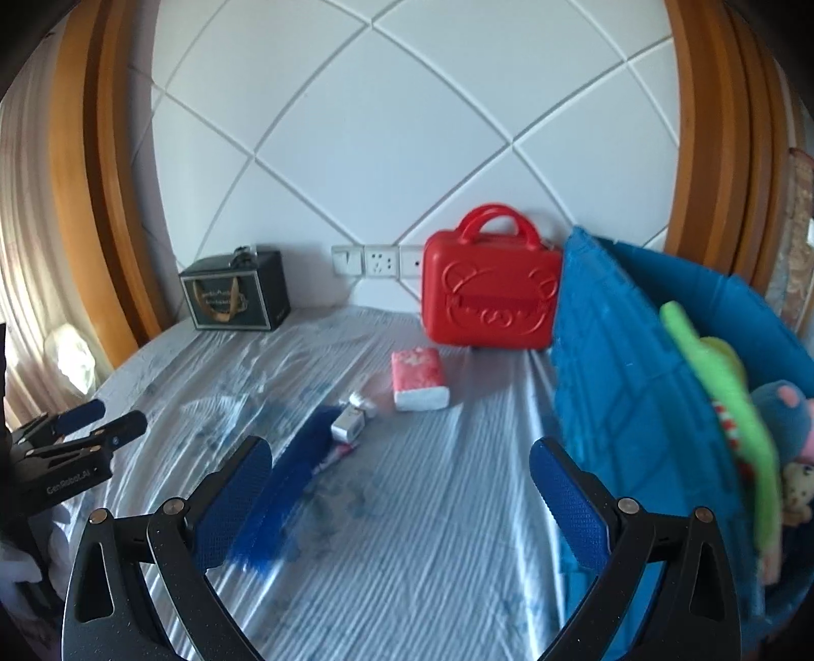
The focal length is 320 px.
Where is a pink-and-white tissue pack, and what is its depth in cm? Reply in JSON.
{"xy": [418, 379], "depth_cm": 52.4}
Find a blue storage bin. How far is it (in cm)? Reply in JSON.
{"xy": [636, 397], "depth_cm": 18.4}
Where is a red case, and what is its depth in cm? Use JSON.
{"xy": [489, 290], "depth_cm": 57.4}
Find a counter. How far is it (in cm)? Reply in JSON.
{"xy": [407, 509], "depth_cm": 38.8}
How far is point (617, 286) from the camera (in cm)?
25.9
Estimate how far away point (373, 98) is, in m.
0.52
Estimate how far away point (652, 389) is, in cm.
16.4
